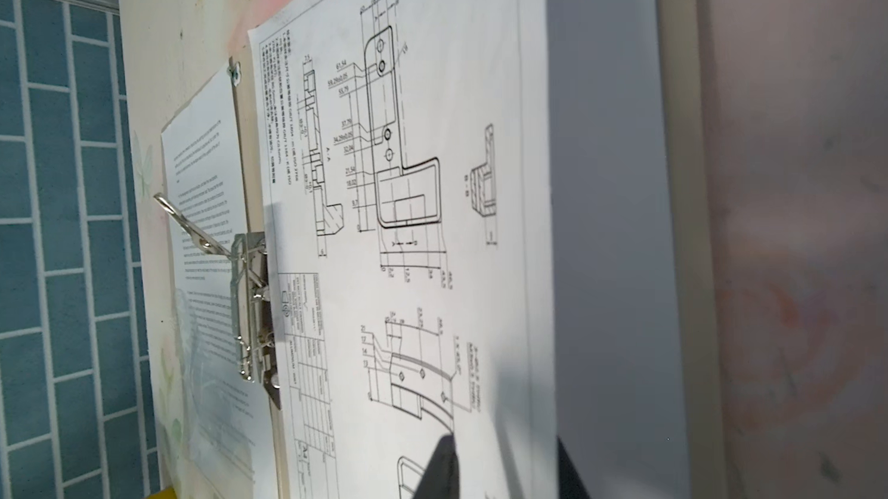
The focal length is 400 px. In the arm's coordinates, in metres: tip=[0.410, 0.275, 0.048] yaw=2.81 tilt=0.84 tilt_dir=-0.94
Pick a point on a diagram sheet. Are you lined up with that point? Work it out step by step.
Diagram sheet: at (437, 98)
Going straight down, the gripper lands at: (552, 407)
Offset right in the image ~ -0.037 m
Offset up in the image ~ 0.087 m
Image right, in the arm's axes = (cos(yaw), sin(yaw)) = (cos(2.81), sin(2.81)) = (-0.946, 0.326)
Image up, in the arm's axes = (-sin(yaw), cos(yaw)) = (-0.326, -0.946)
Move = offset right * image right + offset up * image up = -0.037 * (-0.946, 0.326) + 0.087 * (-0.326, -0.946) = (0.007, -0.094) m
New position = tip + move = (0.410, 0.275) + (0.007, -0.094) = (0.417, 0.181) m
Distance to move = sqrt(0.007**2 + (-0.094)**2) = 0.094 m
Lined up (within 0.02 m)? 0.094 >= 0.02, so no
